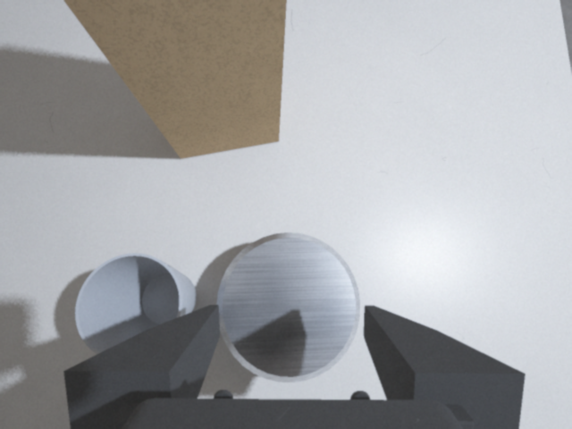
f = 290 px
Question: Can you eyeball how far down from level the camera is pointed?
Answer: 77 deg

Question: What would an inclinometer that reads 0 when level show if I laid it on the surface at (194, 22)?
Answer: 90 deg

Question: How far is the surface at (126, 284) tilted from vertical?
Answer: 8 deg

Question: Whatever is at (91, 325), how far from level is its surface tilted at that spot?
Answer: 84 deg

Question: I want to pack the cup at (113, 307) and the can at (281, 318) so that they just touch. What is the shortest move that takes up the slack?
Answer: 0.6 inches

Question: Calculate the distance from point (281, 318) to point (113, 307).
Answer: 3.8 inches

